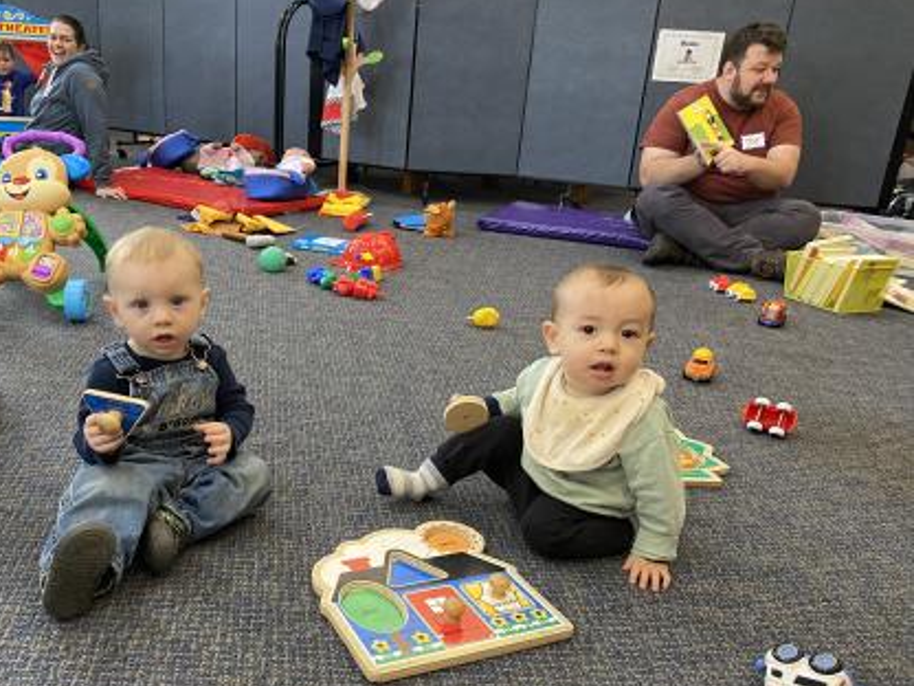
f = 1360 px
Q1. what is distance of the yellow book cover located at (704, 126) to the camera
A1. 14.1 feet

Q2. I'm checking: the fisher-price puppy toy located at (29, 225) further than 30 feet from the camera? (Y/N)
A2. N

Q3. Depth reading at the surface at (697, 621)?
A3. 7.6 feet

